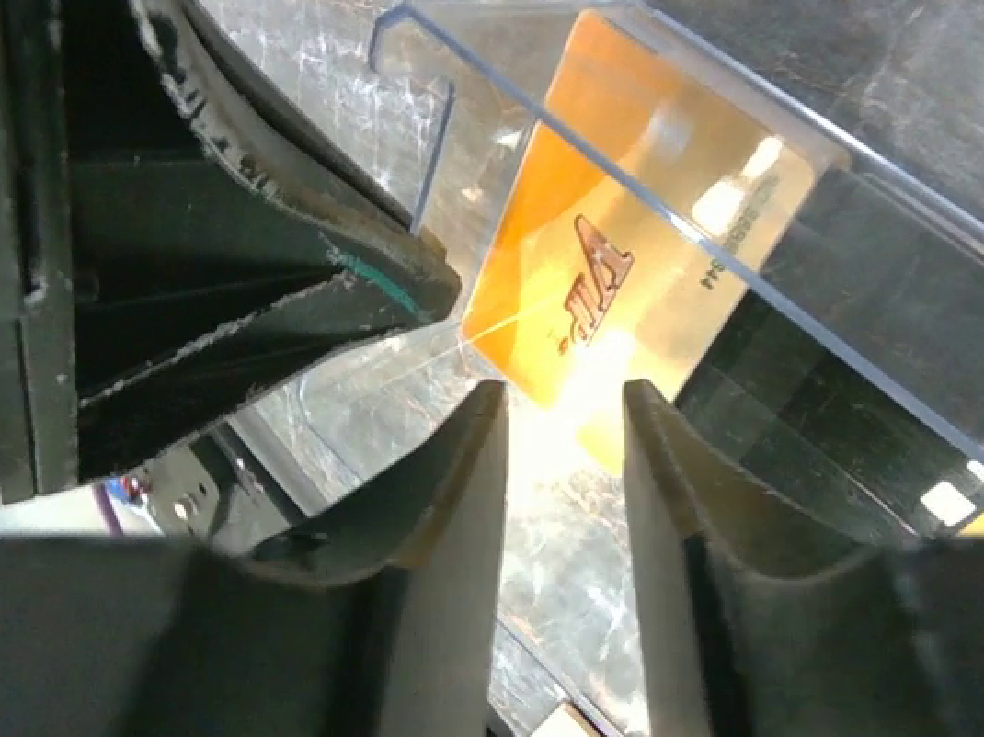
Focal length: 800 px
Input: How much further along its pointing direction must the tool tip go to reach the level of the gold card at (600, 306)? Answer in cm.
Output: Approx. 2.4 cm
